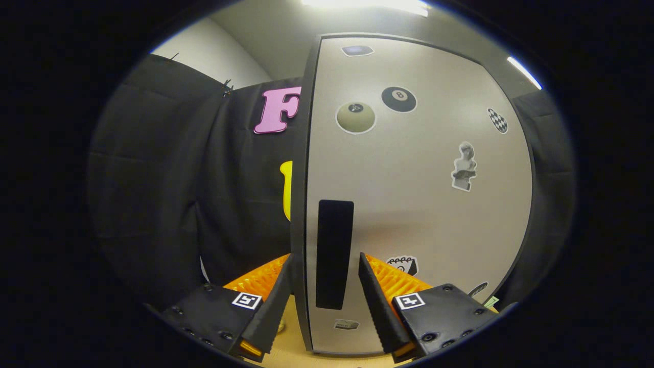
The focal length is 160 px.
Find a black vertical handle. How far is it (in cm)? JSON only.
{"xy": [334, 240], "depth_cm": 15.3}
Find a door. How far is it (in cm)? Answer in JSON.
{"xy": [418, 204], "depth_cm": 14.6}
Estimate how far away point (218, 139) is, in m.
0.721
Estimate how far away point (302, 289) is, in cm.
14.8
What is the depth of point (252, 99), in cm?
74.3
